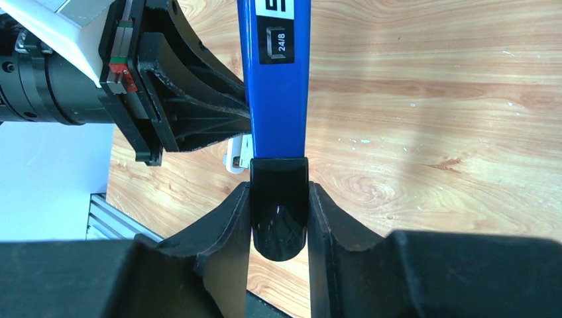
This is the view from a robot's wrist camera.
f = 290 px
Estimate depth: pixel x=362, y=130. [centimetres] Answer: ~28.2 centimetres
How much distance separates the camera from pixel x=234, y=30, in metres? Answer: ~0.389 metres
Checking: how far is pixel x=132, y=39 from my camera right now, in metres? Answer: ~0.136 metres
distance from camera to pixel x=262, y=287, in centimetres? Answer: ~35.0 centimetres
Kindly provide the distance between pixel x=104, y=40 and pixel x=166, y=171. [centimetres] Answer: ~36.5 centimetres
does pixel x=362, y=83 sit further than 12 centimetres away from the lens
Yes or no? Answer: yes
